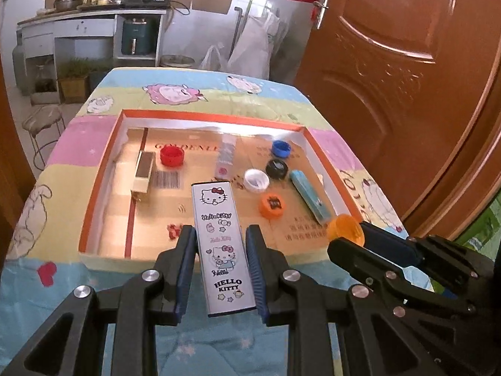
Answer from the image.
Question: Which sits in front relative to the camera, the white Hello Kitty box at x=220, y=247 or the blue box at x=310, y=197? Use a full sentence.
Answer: Between the white Hello Kitty box at x=220, y=247 and the blue box at x=310, y=197, the one closer to the camera is the white Hello Kitty box.

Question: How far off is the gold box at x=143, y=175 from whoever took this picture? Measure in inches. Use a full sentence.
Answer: The gold box at x=143, y=175 appears at a camera distance of 9.2 in.

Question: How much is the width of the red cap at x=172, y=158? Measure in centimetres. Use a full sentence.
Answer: Edge to edge, the red cap at x=172, y=158 spans 3.0 cm.

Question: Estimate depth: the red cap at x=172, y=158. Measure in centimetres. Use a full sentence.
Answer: The z-distance from the camera to the red cap at x=172, y=158 is 27.0 cm.

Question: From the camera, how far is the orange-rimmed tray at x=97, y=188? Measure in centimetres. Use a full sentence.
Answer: The orange-rimmed tray at x=97, y=188 is at a depth of 20.7 cm.

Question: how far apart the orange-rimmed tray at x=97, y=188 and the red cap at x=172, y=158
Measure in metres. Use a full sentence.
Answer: The 3D distance between the orange-rimmed tray at x=97, y=188 and the red cap at x=172, y=158 comes to 0.097 m.

